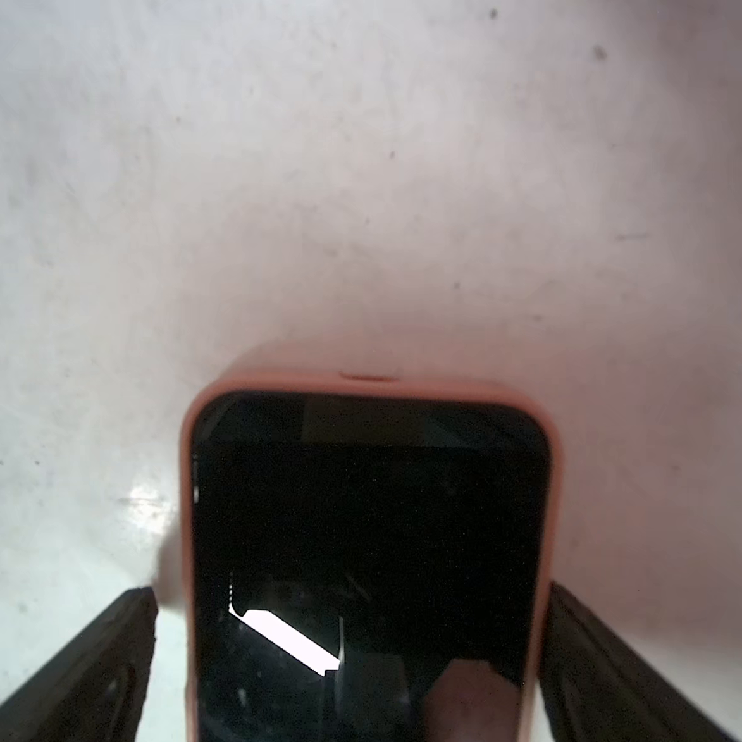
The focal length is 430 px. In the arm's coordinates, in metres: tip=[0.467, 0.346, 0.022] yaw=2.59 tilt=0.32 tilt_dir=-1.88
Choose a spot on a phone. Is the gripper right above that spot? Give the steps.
Phone: pixel (367, 527)
Where the gripper would land: (337, 619)
Gap right in the image ~ 0.007 m
Gap up in the image ~ 0.025 m
Image right, in the arm's axes = (cos(yaw), sin(yaw)) = (cos(2.59), sin(2.59)) = (-0.852, 0.524)
Image up, in the arm's axes = (-sin(yaw), cos(yaw)) = (-0.524, -0.852)
Move = gap right * image right + gap up * image up = 0.007 * (-0.852, 0.524) + 0.025 * (-0.524, -0.852) = (-0.019, -0.018) m
Target = tip + move = (0.467, 0.346) + (-0.019, -0.018) = (0.448, 0.328) m
Distance to move = sqrt((-0.019)**2 + (-0.018)**2) = 0.026 m
Lined up (within 0.02 m)? 0.026 >= 0.02, so no
